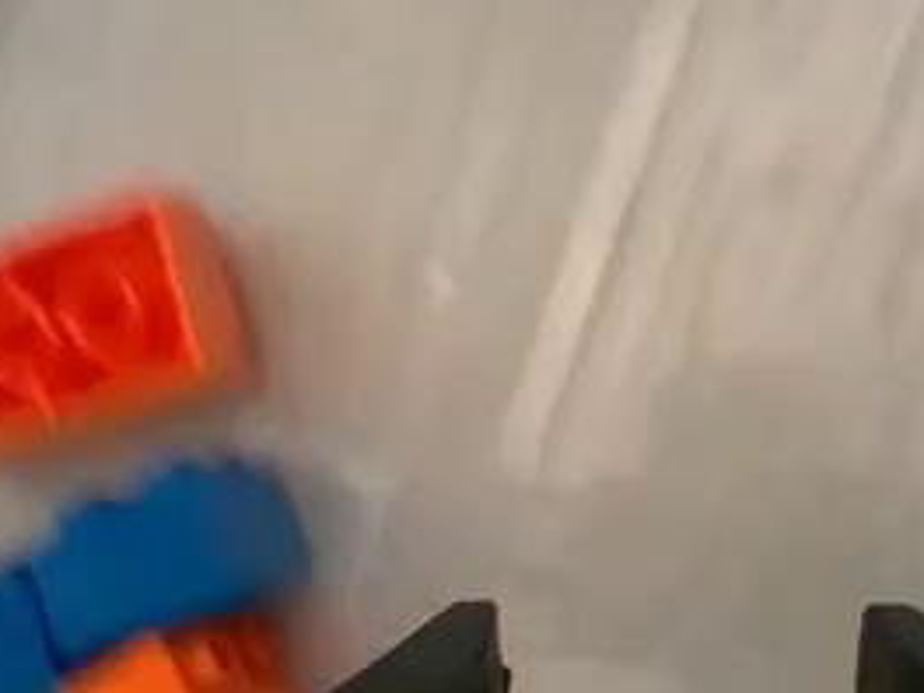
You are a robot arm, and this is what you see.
Which is safer from a crop that removes the top part of the photo, the red block at x=82, y=330 or the blue block at x=173, y=558? the blue block
Cropping in from just one edge, from which edge, top or bottom, would the red block at x=82, y=330 survive longer than the blue block at x=173, y=558? bottom
Reading the photo right to left like a line of Arabic text, do you come to the red block at x=82, y=330 after or before the photo's centre? after
